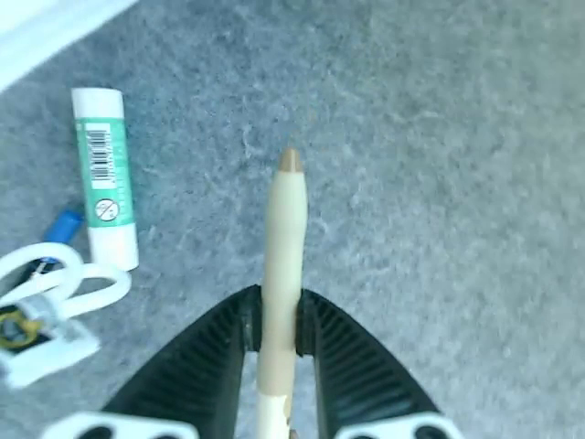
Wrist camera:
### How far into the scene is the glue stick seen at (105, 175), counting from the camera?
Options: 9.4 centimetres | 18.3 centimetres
18.3 centimetres

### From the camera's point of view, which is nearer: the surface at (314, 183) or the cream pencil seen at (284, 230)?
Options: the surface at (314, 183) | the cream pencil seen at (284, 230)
the cream pencil seen at (284, 230)

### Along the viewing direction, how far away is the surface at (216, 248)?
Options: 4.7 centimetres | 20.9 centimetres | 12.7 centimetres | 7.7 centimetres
20.9 centimetres

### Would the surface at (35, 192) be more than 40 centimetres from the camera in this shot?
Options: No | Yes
No

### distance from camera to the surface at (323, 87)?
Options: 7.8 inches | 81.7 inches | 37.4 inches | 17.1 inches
7.8 inches

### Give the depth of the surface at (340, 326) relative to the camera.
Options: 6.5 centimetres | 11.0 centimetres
11.0 centimetres

